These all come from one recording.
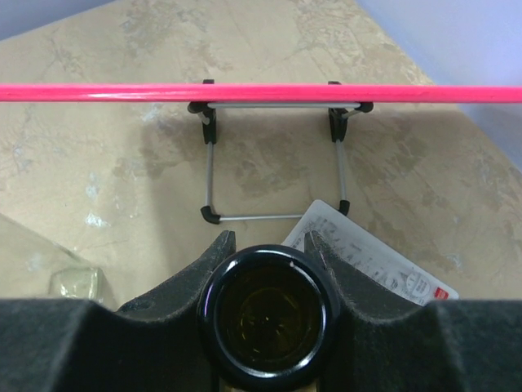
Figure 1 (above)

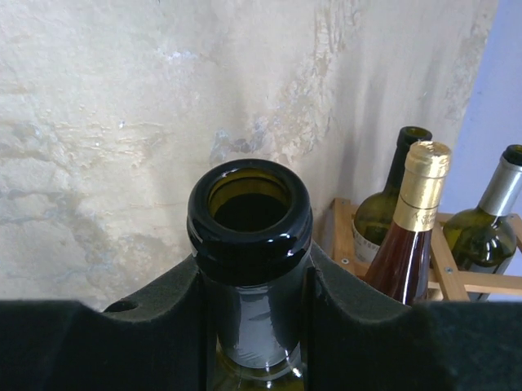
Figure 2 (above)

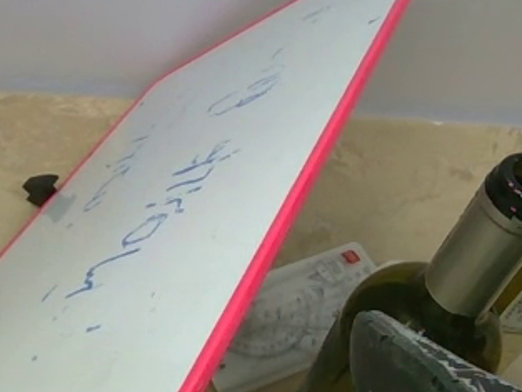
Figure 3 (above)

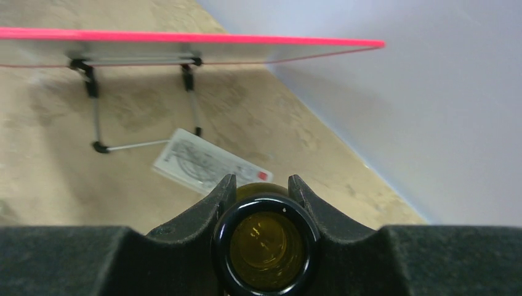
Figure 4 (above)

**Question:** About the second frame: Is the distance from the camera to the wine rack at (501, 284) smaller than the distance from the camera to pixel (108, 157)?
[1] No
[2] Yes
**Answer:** [1] No

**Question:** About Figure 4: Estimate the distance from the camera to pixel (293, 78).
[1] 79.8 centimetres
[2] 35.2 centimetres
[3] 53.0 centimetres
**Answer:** [3] 53.0 centimetres

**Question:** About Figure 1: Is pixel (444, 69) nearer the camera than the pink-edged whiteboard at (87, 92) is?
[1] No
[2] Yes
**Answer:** [1] No

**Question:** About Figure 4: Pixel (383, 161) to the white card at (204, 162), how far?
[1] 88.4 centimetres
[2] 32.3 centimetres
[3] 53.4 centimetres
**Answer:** [2] 32.3 centimetres

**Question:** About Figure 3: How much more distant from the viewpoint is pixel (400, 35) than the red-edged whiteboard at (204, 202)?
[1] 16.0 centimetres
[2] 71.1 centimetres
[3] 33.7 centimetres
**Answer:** [3] 33.7 centimetres

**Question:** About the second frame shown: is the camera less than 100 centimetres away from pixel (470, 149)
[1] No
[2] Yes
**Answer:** [2] Yes

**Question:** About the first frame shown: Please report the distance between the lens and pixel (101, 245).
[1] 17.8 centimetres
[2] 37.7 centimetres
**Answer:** [2] 37.7 centimetres

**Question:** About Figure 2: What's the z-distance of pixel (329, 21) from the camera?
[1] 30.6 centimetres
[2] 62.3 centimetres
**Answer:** [1] 30.6 centimetres

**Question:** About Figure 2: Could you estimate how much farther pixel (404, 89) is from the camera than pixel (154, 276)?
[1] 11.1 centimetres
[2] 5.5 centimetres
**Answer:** [1] 11.1 centimetres

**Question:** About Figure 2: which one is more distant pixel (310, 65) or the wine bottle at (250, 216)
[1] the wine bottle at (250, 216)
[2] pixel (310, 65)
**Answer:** [2] pixel (310, 65)

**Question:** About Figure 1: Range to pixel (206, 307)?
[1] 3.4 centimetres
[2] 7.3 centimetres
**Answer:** [2] 7.3 centimetres

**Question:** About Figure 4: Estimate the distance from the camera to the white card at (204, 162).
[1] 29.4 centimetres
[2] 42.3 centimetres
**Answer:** [2] 42.3 centimetres

